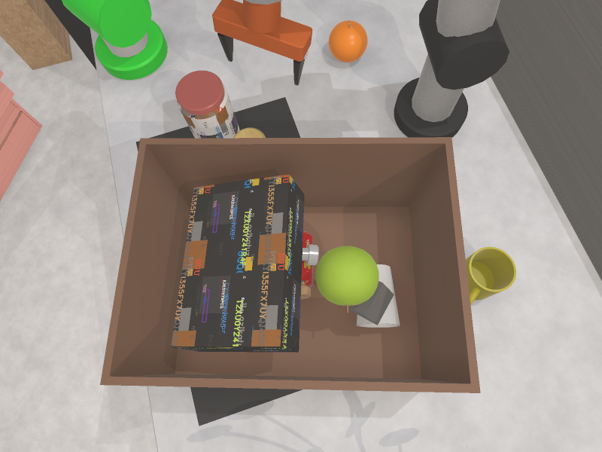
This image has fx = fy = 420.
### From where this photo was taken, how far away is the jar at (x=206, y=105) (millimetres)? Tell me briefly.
Estimated at 634 mm.

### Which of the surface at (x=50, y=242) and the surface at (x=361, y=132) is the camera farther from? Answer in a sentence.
The farther one is the surface at (x=50, y=242).

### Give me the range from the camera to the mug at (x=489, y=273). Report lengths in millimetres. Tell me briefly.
Roughly 685 mm from the viewpoint.

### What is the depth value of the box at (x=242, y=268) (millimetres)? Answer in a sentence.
It's 526 mm away.

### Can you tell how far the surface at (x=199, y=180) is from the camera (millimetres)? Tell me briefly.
Roughly 640 mm from the viewpoint.

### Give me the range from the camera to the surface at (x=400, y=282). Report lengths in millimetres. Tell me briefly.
Roughly 685 mm.

